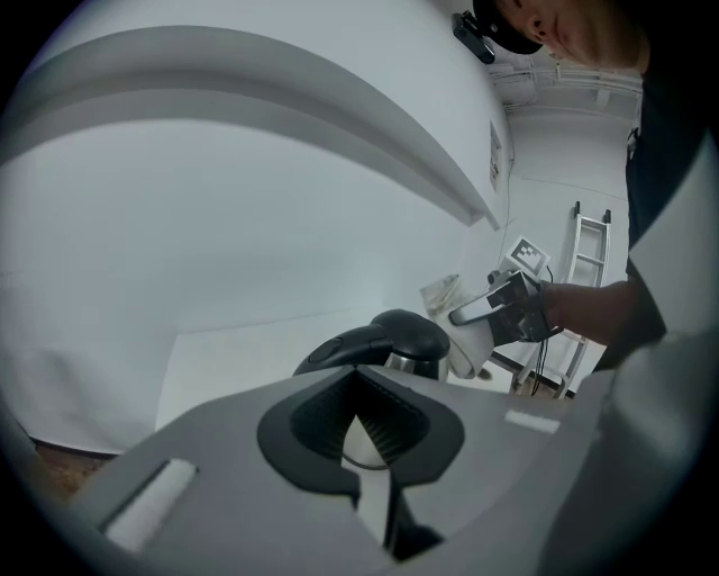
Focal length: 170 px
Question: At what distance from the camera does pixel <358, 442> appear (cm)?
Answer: approx. 18.5cm

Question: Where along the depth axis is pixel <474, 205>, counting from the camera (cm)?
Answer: approx. 102.7cm

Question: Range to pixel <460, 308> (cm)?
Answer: approx. 22.6cm

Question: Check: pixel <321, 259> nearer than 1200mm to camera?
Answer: yes

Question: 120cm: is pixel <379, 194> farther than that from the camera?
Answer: no

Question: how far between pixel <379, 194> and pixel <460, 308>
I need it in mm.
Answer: approx. 520mm

